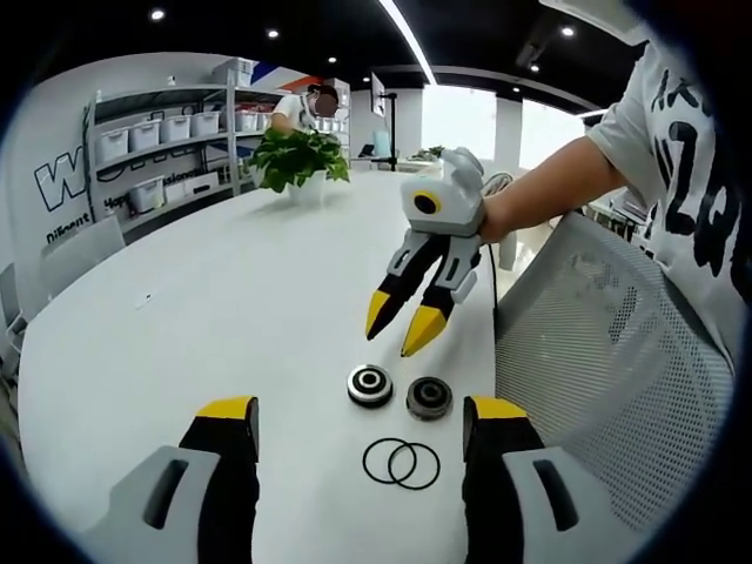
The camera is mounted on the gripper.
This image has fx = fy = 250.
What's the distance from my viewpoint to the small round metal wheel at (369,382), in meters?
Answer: 0.221
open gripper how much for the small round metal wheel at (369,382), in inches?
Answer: 1.7
